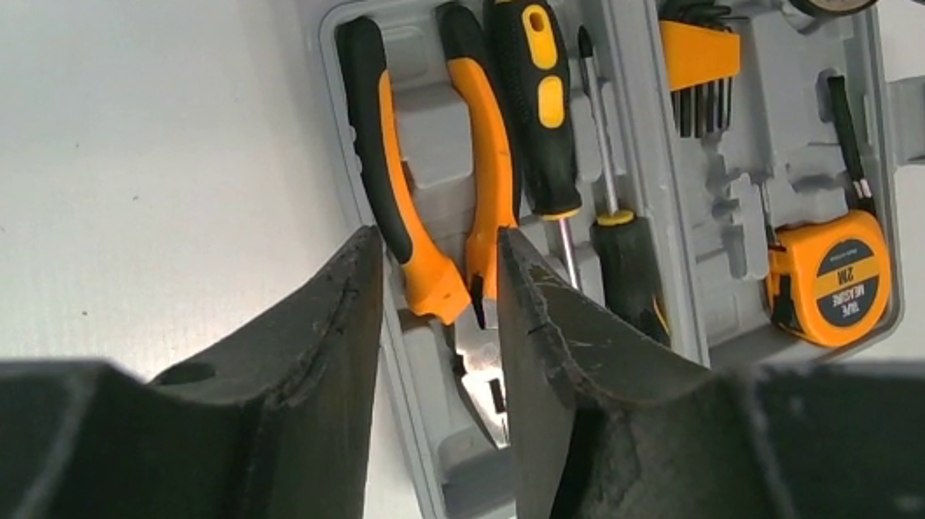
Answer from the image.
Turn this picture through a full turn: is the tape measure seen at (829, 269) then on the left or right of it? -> right
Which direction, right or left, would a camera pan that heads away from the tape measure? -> left
